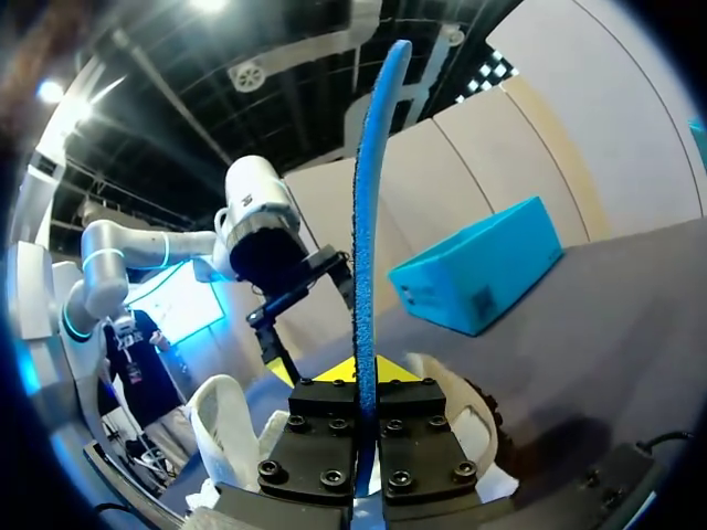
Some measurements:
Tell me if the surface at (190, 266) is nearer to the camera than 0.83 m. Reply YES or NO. NO.
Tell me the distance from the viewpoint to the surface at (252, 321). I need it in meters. 0.225 m.
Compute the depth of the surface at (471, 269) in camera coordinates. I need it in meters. 0.335 m.
